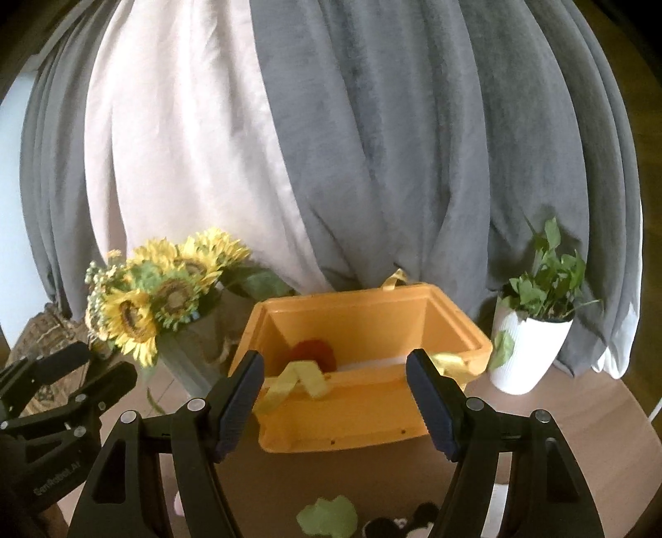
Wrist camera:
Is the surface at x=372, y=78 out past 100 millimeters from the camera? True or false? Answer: true
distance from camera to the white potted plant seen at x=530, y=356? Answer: approximately 274 millimeters
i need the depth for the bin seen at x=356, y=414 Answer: approximately 264 millimeters
